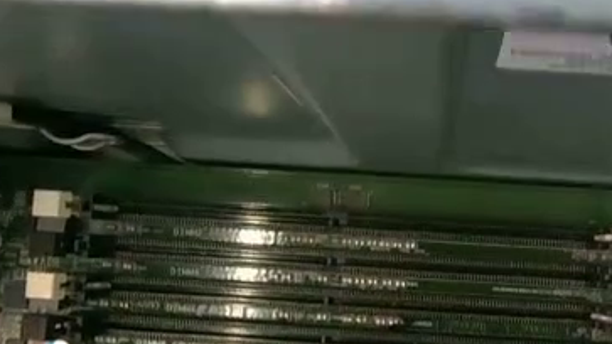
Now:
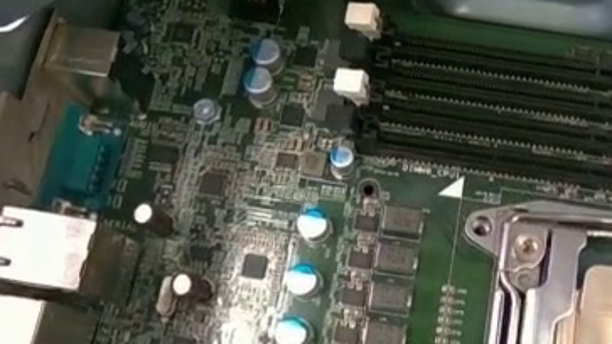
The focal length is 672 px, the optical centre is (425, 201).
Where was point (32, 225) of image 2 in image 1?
out of view
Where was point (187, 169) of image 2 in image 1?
out of view
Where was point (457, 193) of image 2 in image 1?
out of view
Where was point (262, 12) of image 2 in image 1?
out of view
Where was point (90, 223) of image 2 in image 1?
out of view
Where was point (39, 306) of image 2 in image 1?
out of view
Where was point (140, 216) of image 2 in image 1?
out of view
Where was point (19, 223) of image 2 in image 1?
out of view
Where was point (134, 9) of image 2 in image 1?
out of view
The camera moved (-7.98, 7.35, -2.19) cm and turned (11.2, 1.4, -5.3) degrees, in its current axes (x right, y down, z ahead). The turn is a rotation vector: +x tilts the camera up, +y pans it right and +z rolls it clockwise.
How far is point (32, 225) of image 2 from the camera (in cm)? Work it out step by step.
Same point in image 1: out of view, so can't triangulate
Estimated depth ≈ 15.1 cm
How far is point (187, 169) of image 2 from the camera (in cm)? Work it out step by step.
Same point in image 1: out of view, so can't triangulate
Estimated depth ≈ 18.6 cm
